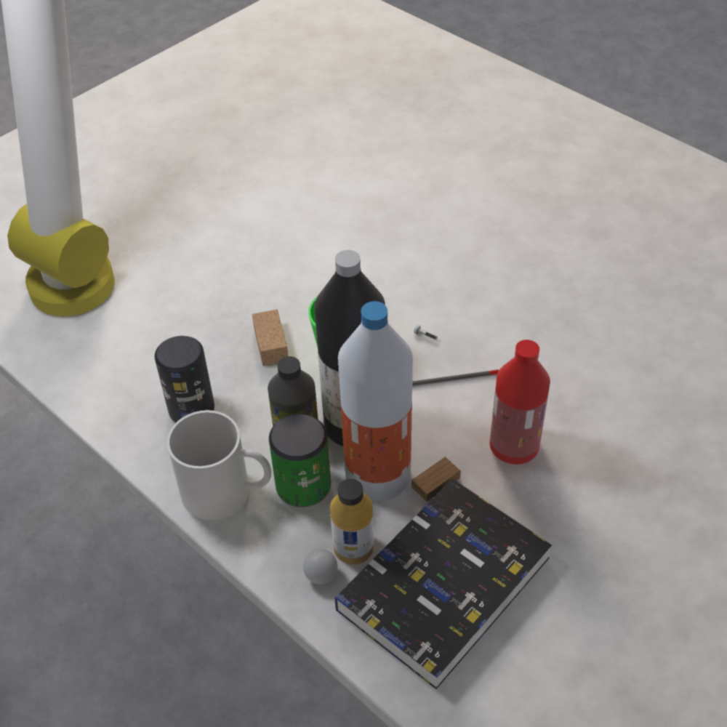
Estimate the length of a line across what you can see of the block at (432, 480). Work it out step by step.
Actual span ≈ 6.4 cm
Edge pixels: (417, 491), (455, 465)
Span in pixels = √((455 − 417)² + (491 − 465)²) = 46 px
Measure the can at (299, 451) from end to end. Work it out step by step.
Actual span ≈ 12.5 cm
Edge pixels: (295, 414), (306, 506)
Span in pixels = √((306 − 295)² + (506 − 414)²) = 93 px
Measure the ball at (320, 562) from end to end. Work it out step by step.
Actual span ≈ 4.2 cm
Edge pixels: (320, 549), (320, 584)
Span in pixels = 584 − 549 = 35 px
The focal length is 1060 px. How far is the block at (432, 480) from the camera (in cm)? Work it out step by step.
Depth = focal length × actual span / span in pixels = 1060 × 6.4 / 46 = 147.5 cm
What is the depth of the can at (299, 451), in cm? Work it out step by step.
Depth = focal length × actual span / span in pixels = 1060 × 12.5 / 93 = 142.5 cm
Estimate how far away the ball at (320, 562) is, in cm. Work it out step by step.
Depth = focal length × actual span / span in pixels = 1060 × 4.2 / 35 = 127.2 cm
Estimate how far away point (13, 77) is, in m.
1.407
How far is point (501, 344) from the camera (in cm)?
156.9
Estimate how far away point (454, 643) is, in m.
1.218
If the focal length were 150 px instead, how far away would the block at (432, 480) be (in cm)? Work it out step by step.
Depth = focal length × actual span / span in pixels = 150 × 6.4 / 46 = 20.9 cm
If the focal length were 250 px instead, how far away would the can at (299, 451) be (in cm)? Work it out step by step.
Depth = focal length × actual span / span in pixels = 250 × 12.5 / 93 = 33.6 cm
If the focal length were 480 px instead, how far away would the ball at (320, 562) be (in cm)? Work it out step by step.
Depth = focal length × actual span / span in pixels = 480 × 4.2 / 35 = 57.6 cm
